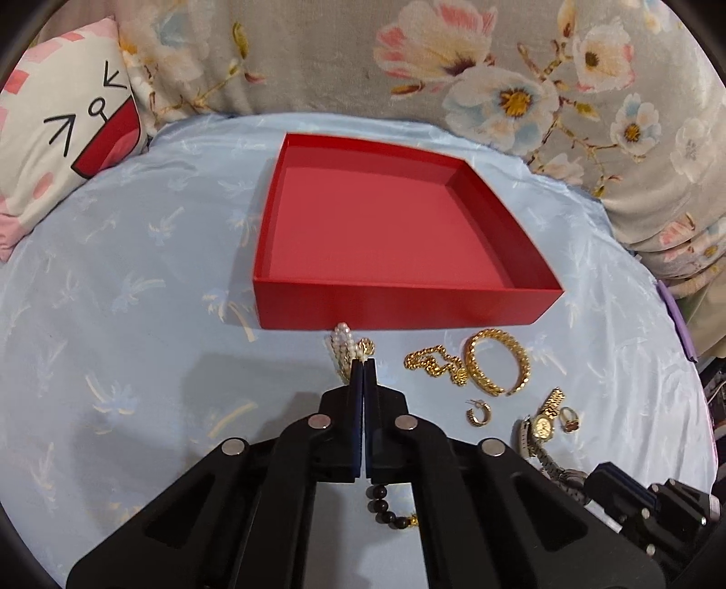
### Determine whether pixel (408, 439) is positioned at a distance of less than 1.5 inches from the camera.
no

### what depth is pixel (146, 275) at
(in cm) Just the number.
17.7

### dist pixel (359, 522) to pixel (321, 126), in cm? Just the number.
48.5

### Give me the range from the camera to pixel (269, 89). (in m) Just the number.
0.356

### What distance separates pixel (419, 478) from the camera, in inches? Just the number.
2.2

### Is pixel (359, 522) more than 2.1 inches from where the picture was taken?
yes

